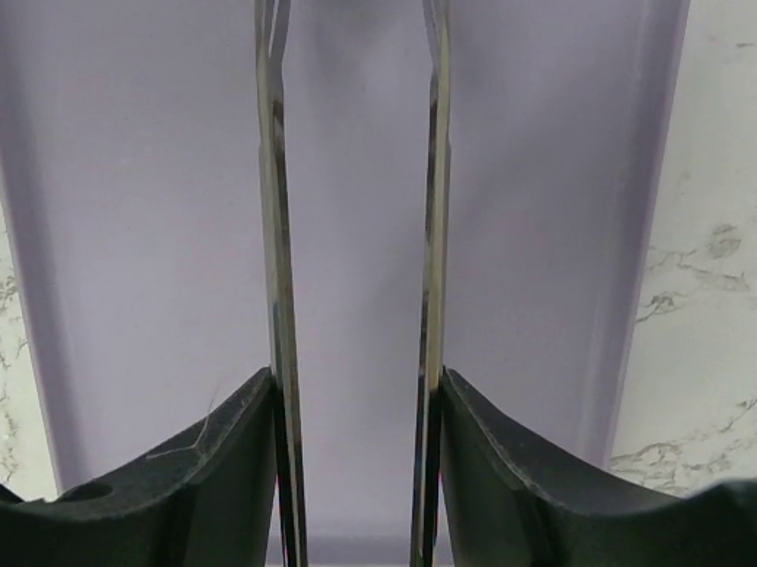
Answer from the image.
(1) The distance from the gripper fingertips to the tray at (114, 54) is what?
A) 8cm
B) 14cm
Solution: B)
